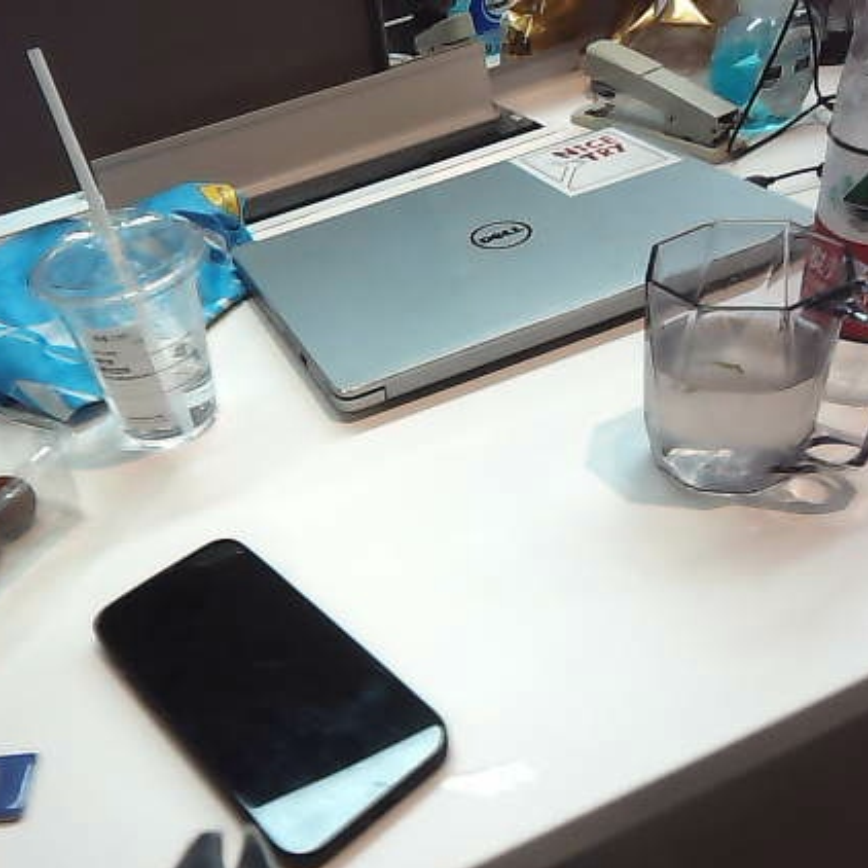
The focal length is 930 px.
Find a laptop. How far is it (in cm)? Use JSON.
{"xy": [488, 258], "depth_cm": 60.5}
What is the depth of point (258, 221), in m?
0.78
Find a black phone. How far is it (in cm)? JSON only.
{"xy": [268, 696], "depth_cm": 37.9}
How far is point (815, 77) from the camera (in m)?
0.72
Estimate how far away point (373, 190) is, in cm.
76.5
